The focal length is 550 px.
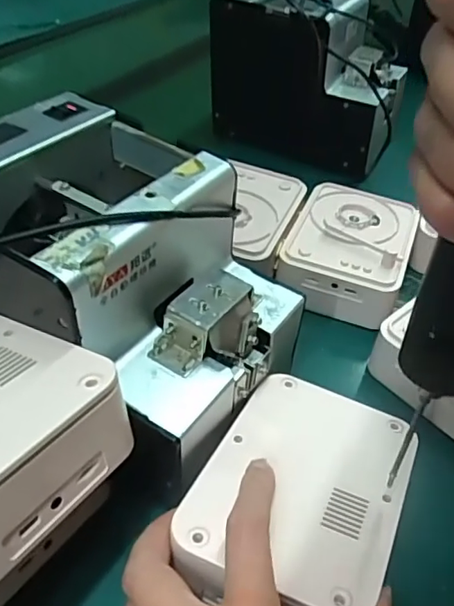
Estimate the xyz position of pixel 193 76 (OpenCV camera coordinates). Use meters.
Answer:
(-0.039, -0.309, 0.790)

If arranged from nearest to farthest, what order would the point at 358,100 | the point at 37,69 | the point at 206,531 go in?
1. the point at 206,531
2. the point at 358,100
3. the point at 37,69

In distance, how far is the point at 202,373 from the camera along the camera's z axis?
0.289m

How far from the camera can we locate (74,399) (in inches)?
8.92

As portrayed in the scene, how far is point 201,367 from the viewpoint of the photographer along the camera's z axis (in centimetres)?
29.0

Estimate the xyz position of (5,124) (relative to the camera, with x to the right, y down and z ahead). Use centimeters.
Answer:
(-11.4, -9.3, 31.6)

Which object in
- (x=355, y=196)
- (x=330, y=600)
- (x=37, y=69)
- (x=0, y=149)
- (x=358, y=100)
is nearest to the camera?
(x=330, y=600)

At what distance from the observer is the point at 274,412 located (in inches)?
12.21

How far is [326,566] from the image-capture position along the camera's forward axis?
0.236 meters

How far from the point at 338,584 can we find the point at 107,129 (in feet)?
0.904

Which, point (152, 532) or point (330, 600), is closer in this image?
point (330, 600)

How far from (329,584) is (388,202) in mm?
340

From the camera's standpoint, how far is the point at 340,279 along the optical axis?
407 mm

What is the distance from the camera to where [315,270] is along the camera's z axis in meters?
0.412

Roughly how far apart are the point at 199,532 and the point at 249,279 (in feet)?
0.508

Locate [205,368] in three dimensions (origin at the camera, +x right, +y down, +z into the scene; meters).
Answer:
(-0.009, 0.035, 0.290)

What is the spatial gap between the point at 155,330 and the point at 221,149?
38.8 cm

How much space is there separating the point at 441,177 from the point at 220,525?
181 mm

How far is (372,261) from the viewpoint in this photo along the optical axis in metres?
0.416

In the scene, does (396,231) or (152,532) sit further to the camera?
(396,231)

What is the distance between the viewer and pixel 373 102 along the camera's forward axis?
536 millimetres

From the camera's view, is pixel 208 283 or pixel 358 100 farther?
pixel 358 100

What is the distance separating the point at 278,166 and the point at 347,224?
19.4cm
